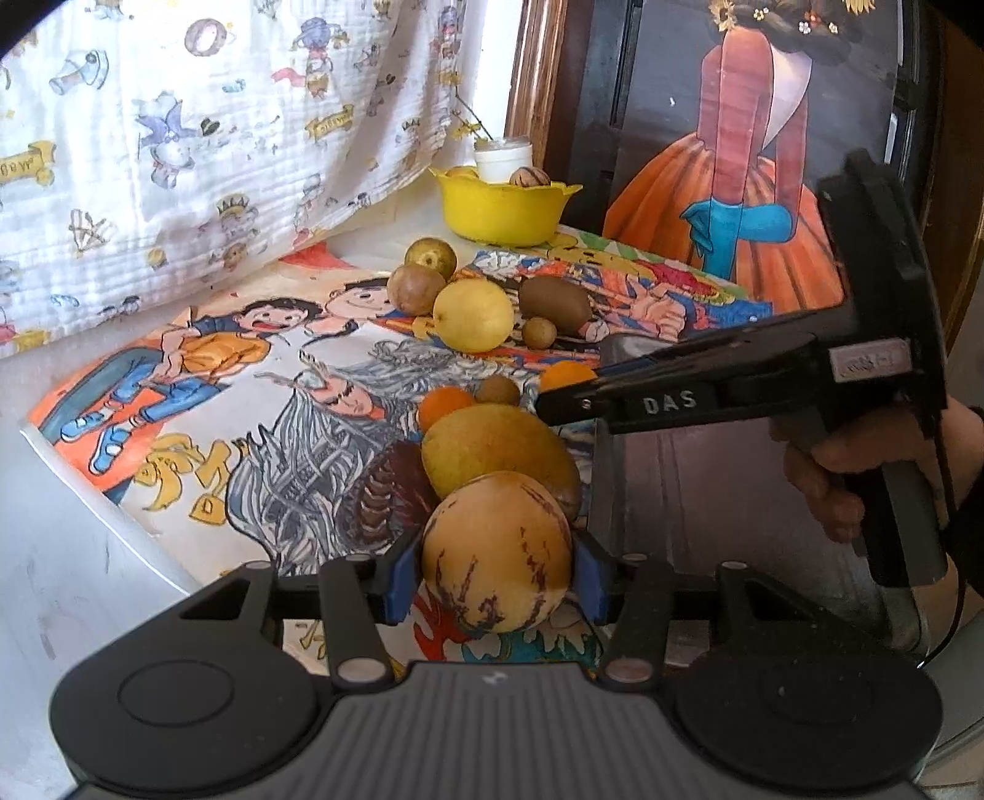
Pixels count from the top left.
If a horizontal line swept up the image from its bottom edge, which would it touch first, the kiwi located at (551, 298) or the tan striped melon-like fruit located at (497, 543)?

the tan striped melon-like fruit

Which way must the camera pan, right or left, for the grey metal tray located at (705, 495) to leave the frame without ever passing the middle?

left

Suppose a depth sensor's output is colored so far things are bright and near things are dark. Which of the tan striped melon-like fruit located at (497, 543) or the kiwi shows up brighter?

the kiwi

